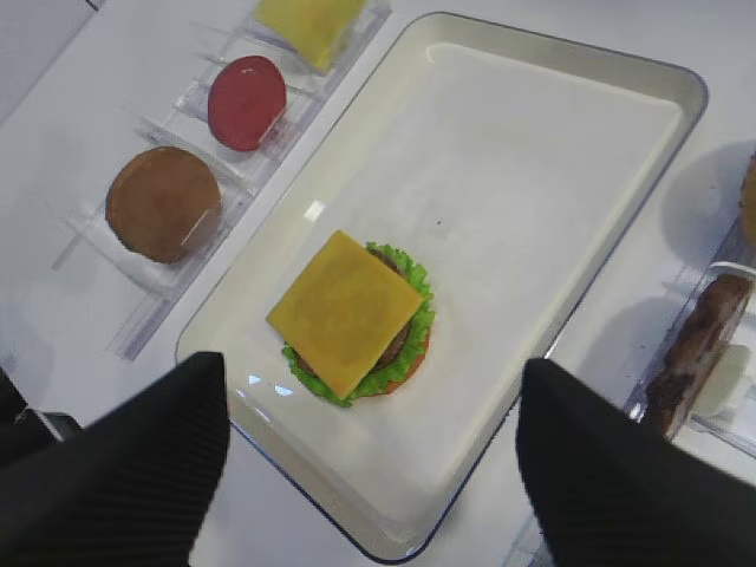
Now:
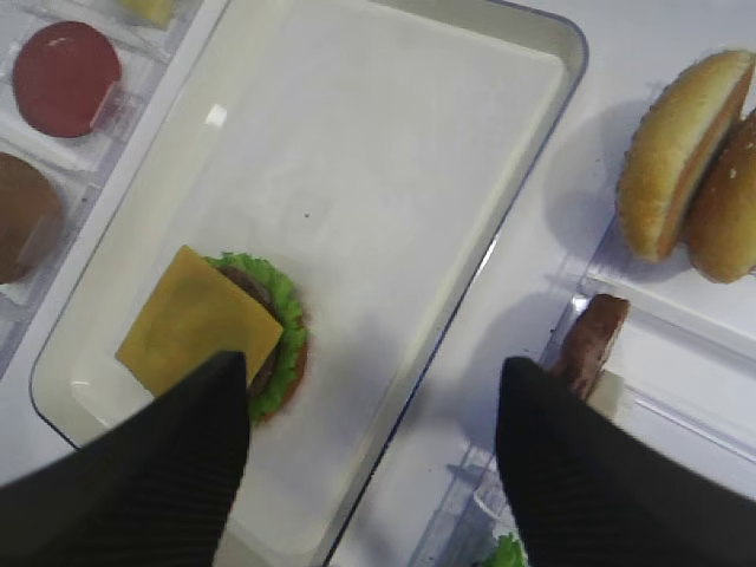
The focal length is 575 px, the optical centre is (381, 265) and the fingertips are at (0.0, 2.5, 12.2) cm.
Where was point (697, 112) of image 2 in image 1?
out of view
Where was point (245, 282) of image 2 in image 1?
[390, 264]
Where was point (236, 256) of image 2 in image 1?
[378, 247]
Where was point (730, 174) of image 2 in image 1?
out of view
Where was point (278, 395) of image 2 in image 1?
[405, 366]
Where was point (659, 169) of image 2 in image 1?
out of view
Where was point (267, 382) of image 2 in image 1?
[398, 351]
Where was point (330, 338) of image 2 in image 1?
[453, 325]
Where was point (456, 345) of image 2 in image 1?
[574, 340]
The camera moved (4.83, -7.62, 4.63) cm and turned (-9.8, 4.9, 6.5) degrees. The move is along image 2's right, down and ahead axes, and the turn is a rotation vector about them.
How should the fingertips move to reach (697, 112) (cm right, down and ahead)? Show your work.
In image 1: out of view, so can't triangulate
Estimated depth ≈ 21.9 cm
Right of the camera = (x − centre x) × depth ÷ focal length = (697 − 381) × 21.9 ÷ 575 = 12.0 cm
Down from the camera = (y − centre y) × depth ÷ focal length = (112 − 265) × 21.9 ÷ 575 = -5.8 cm
From the fingertips = (right, down, depth) − fingertips = (12.0, -5.8, 21.9) − (0.0, 2.5, 12.2) = (12.0, -8.3, 9.7) cm
Between the fingers? no
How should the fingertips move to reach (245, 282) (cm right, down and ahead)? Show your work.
In image 1: (390, 264)
Lens distortion: small
With the camera's turn undone = (390, 264) rotated by (9.8, -4.9, -6.5) degrees = (335, 166)
Shift in y = 166 − 282 = -116 px
Pixels from centre = 166 − 265 = -99 px
Depth = (focal length × move down − pixels from centre × move ahead) ÷ shift = (575 × (-7.62) − (-99) × 4.63) ÷ (-116) = (-4381.5 − (-458.37)) ÷ (-116) = -3923.13 ÷ (-116) = 33.8 cm
Right of the camera = (x − centre x) × depth ÷ focal length = (245 − 381) × 33.8 ÷ 575 = -8.0 cm
Down from the camera = (y − centre y) × depth ÷ focal length = (282 − 265) × 33.8 ÷ 575 = 1.0 cm
From the fingertips = (right, down, depth) − fingertips = (-8.0, 1.0, 33.8) − (0.0, 2.5, 12.2) = (-8.0, -1.5, 21.6) cm
Between the fingers? no
